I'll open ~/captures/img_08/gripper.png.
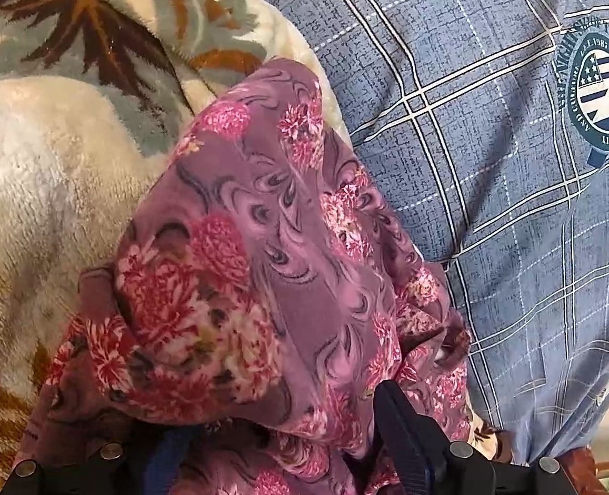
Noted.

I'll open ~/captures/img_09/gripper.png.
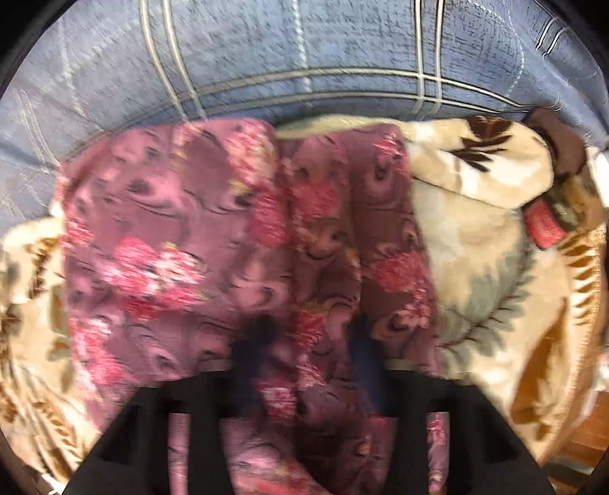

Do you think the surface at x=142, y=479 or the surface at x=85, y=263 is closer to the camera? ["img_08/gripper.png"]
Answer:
The surface at x=142, y=479
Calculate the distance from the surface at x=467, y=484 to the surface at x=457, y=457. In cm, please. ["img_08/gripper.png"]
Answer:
1.2 cm
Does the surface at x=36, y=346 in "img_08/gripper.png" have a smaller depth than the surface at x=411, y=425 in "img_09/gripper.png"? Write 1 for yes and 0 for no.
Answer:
0
